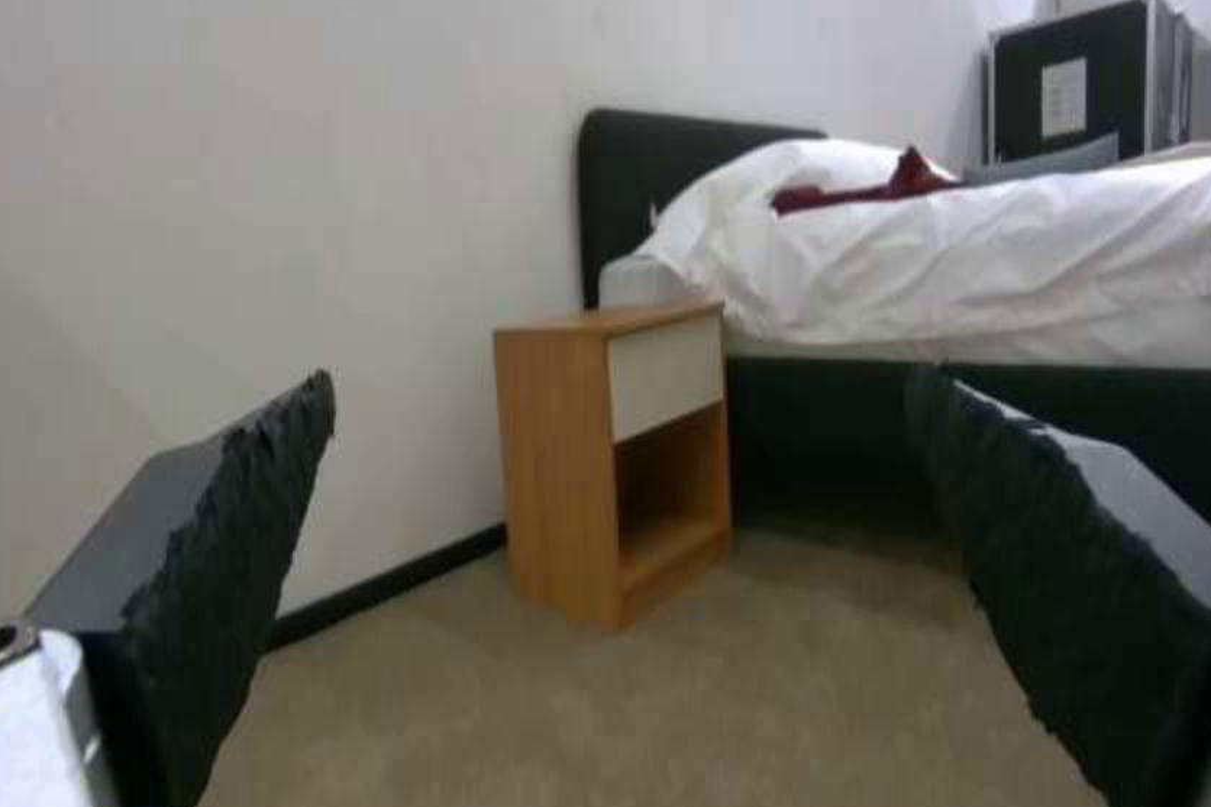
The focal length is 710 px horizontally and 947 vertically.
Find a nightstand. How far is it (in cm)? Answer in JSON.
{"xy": [612, 394], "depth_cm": 129.7}
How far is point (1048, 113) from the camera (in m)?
3.783
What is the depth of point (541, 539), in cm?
147.4
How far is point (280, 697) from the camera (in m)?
1.272
